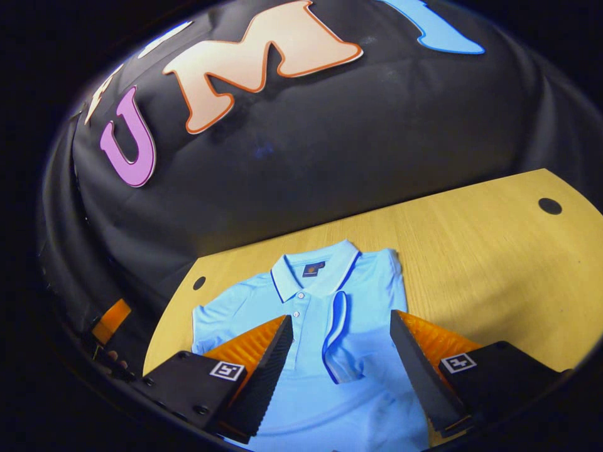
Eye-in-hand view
From the camera, how far is the collar at (x=312, y=273)?
35 cm
Which lies at a shorter distance from the camera: the black cloth wall at (x=375, y=138) or the surface at (x=441, y=332)?
the surface at (x=441, y=332)
between the surface at (x=179, y=204) and the surface at (x=410, y=307) which is further from camera
the surface at (x=179, y=204)
I want to know how far the surface at (x=441, y=332) is from the surface at (x=335, y=110).
36 cm
What distance is the surface at (x=353, y=308) from the camera at?
25 cm
